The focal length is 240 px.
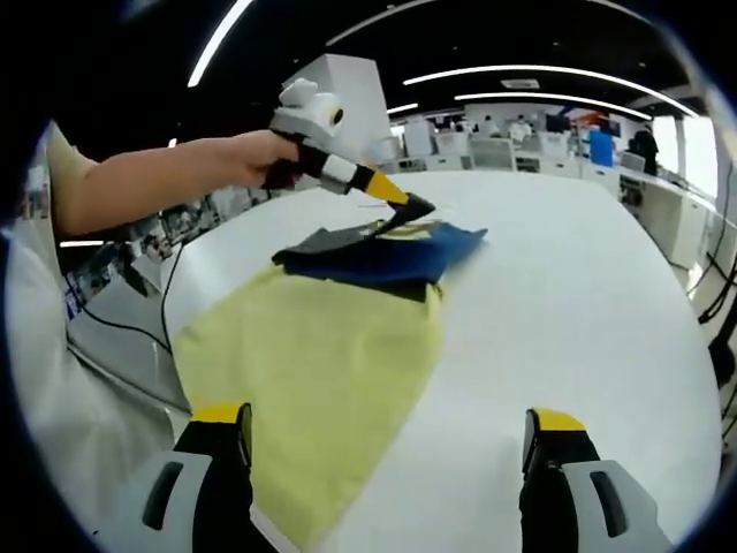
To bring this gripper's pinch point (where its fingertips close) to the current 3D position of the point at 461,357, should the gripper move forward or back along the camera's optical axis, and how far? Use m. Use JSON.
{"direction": "forward", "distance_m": 0.036}

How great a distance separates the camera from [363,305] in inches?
9.49

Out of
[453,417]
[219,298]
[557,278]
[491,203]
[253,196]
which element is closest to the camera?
[453,417]

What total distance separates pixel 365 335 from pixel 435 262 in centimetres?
11.8

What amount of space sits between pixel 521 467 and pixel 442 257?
22.4 cm

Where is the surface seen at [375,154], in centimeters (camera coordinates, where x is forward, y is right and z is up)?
(277.5, -6.2, 178.0)

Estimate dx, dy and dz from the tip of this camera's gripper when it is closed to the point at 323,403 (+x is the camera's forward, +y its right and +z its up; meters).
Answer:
(0.028, -0.052, -0.021)

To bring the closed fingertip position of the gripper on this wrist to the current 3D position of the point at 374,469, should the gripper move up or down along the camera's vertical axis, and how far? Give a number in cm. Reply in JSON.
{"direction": "down", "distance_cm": 4.3}

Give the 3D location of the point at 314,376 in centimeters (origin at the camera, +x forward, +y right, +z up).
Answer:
(17.8, -5.1, -6.4)

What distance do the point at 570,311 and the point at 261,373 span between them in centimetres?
27.4

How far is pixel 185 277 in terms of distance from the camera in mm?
560

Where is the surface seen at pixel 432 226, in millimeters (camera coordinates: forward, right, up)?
(376, 83, 108)

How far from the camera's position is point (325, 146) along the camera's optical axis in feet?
0.751

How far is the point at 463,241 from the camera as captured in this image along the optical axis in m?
0.295

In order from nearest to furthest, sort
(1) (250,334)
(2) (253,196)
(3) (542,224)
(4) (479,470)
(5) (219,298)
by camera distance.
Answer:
(4) (479,470), (1) (250,334), (3) (542,224), (5) (219,298), (2) (253,196)

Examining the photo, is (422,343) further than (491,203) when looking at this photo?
No

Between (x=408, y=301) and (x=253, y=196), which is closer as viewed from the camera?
(x=408, y=301)

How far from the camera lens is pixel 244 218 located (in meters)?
1.153

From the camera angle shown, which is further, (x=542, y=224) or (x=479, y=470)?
(x=542, y=224)

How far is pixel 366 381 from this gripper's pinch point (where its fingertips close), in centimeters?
4.3

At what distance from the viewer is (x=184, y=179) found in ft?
0.583

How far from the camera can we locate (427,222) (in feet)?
1.343

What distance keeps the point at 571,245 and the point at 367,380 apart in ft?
0.952

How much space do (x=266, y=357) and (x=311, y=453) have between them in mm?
111

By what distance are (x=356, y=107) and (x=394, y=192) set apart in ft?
11.503

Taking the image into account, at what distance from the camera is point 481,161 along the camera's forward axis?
1902 millimetres

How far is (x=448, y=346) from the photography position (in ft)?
0.575
